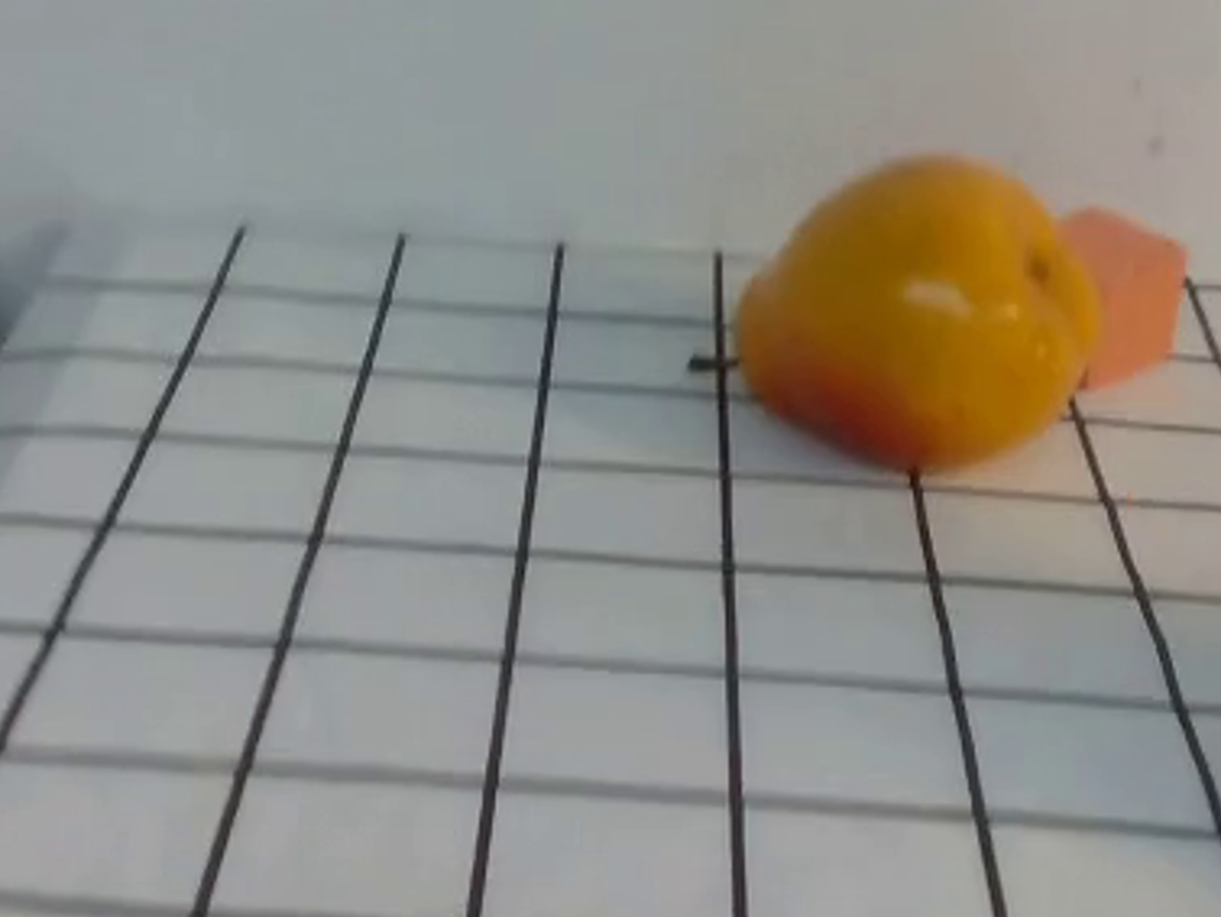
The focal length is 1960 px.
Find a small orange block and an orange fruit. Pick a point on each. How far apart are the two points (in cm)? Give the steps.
Small orange block: at (1122, 290), depth ≈ 53.7 cm
Orange fruit: at (914, 312), depth ≈ 47.1 cm
Offset in the image plane ≈ 6.5 cm
Depth offset = 53.7 - 47.1 = 6.6 cm
Straight-line distance = √(offset in the image plane² + depth offset²) = √(6.5² + 6.6²) = 9.3 cm
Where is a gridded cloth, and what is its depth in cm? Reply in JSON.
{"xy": [435, 688], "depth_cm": 41.2}
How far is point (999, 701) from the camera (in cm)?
42.1
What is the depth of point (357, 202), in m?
0.594
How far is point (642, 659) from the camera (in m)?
0.425
